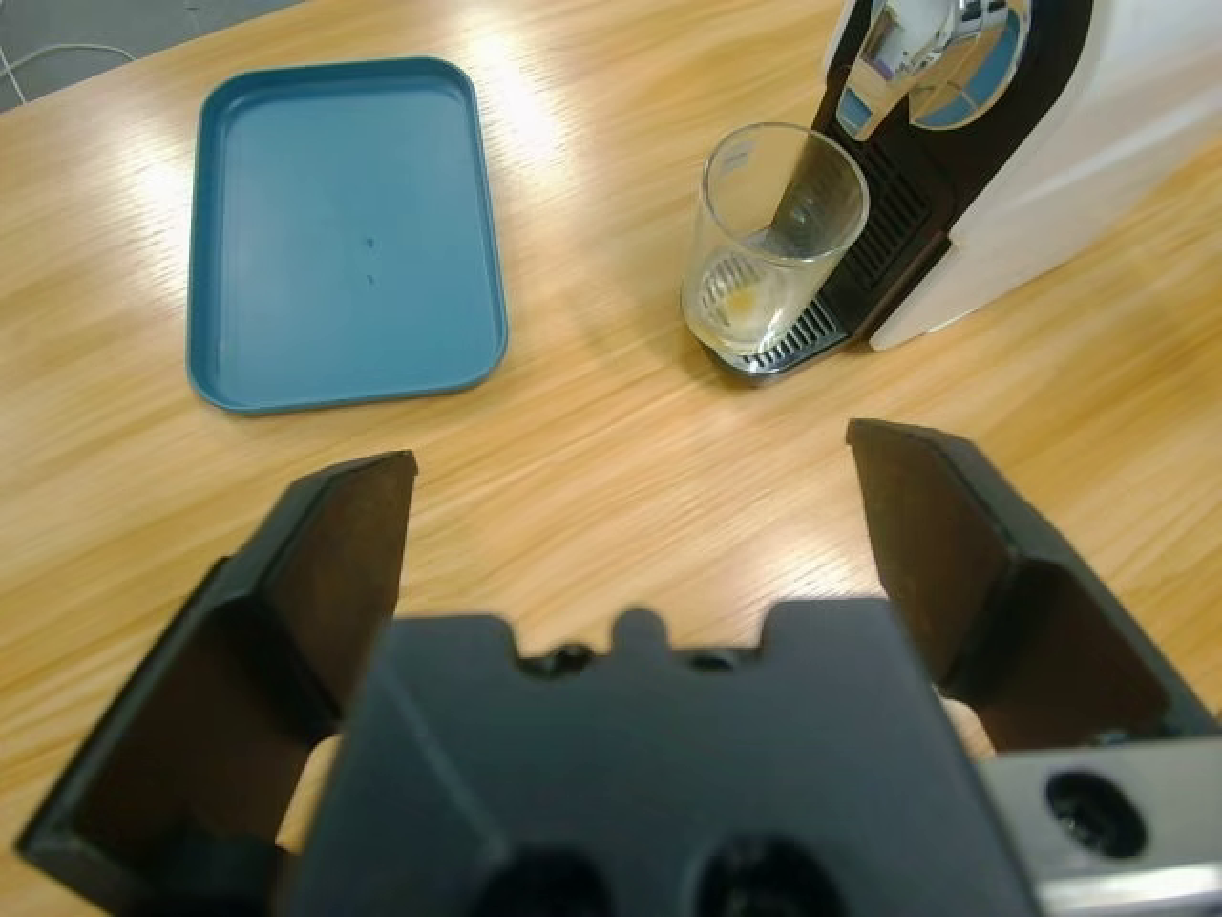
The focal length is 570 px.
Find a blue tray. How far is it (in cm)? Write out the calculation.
Pixel: (342, 230)
Edge pixels: (189, 249), (491, 219)
Apparent size = sqrt((491 - 189)**2 + (249 - 219)**2) = 303 px
Actual size ~ 17.0 cm
Distance from the camera = focal length * actual size / apparent size = 570 * 17.0 / 303 = 32.0 cm
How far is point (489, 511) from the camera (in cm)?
30.0
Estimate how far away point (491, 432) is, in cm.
31.1
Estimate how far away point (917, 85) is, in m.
0.191
